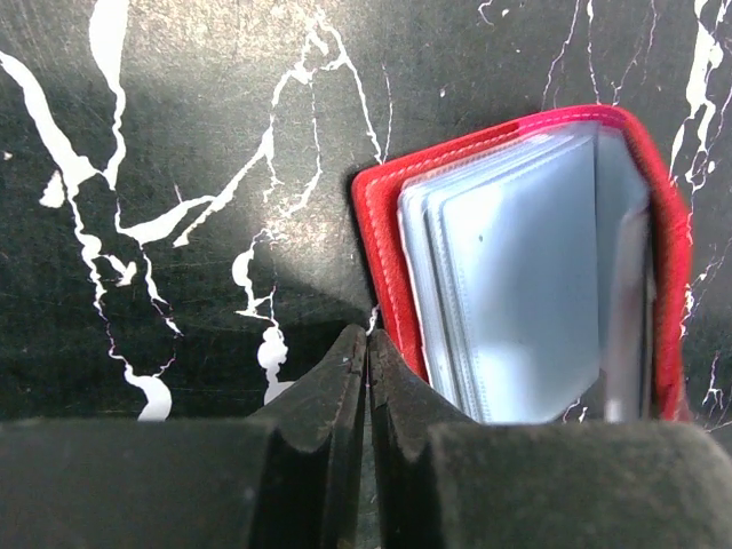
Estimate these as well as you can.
the spot at pixel (541,257) camera depth (centimeters) ... 15.8
the spot at pixel (595,37) observed depth (centimeters) ... 15.5
lens-to-spot at pixel (276,41) distance (centimeters) ... 11.7
closer to viewer the spot at pixel (150,308) vs the spot at pixel (494,121) ... spot at pixel (150,308)
estimated depth of the spot at pixel (515,350) (centimeters) ... 16.5
the spot at pixel (141,140) distance from lens (centimeters) ... 11.1
